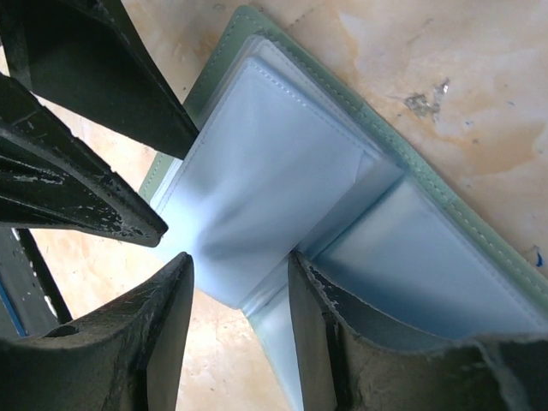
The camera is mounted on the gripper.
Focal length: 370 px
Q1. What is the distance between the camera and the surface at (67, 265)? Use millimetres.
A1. Estimated at 247 mm.

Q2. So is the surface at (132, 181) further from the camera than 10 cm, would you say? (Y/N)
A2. Y

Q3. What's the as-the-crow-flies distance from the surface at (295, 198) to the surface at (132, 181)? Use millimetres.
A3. About 104 mm, straight-line.

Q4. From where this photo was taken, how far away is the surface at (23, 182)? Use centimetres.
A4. Somewhere near 10.3 cm.

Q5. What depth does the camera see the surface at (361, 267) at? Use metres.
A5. The camera is 0.137 m from the surface at (361, 267).

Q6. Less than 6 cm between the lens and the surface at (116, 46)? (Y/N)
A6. N

